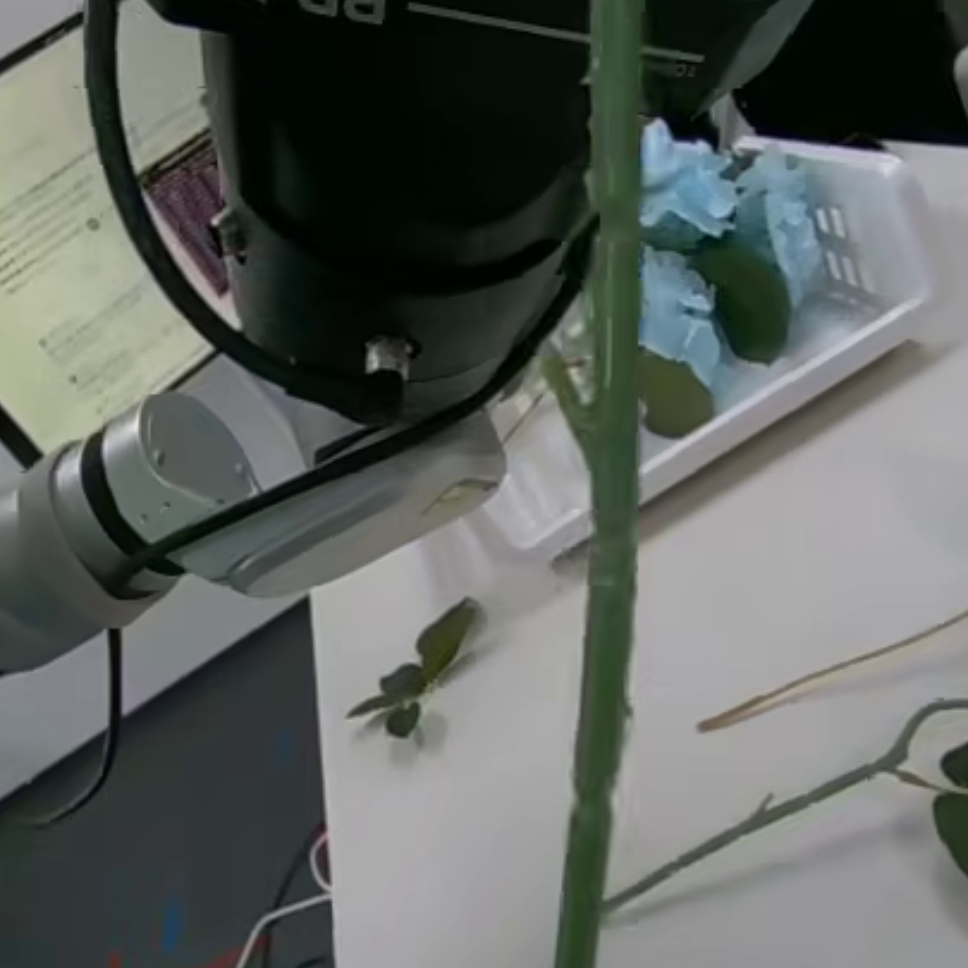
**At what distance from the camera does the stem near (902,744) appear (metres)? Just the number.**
0.430

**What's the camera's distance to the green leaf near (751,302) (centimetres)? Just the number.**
71.8

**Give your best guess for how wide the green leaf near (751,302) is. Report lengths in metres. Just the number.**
0.056

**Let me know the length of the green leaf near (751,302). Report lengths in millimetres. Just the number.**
96

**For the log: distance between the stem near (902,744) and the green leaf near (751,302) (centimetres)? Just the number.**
42.0

